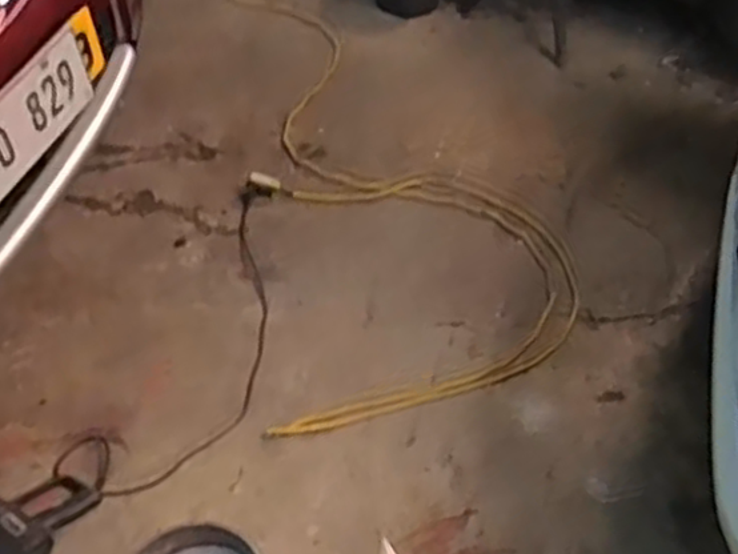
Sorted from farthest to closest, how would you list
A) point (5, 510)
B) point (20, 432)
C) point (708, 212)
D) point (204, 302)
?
point (708, 212)
point (204, 302)
point (20, 432)
point (5, 510)

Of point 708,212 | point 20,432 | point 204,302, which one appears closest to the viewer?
point 20,432

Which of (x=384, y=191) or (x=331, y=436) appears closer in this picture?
(x=331, y=436)

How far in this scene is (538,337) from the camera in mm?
2053

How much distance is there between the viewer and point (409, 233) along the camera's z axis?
2282 millimetres

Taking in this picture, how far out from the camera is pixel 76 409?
1.991m

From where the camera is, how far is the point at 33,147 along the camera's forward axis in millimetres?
1450

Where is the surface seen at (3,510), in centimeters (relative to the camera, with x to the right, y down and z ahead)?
(-68.0, 43.7, 171.8)

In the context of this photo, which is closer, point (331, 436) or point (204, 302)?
point (331, 436)

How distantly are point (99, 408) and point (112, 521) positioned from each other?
303mm

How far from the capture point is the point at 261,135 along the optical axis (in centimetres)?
256.7

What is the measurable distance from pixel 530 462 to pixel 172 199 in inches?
46.72

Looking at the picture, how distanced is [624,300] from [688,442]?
0.473 m

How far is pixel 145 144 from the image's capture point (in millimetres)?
2530

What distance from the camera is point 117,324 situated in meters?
2.111

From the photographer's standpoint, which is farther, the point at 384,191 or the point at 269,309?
the point at 384,191

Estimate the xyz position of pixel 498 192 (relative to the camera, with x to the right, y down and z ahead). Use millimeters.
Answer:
(360, -233, 2398)

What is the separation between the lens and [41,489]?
70.82 inches

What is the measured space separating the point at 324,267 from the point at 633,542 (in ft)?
3.214

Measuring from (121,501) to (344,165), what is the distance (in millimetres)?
1100

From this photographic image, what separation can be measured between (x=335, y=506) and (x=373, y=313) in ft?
1.653

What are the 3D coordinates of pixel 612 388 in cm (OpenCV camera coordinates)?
(55.5, 25.4, 197.1)

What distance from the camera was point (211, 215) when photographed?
92.68 inches
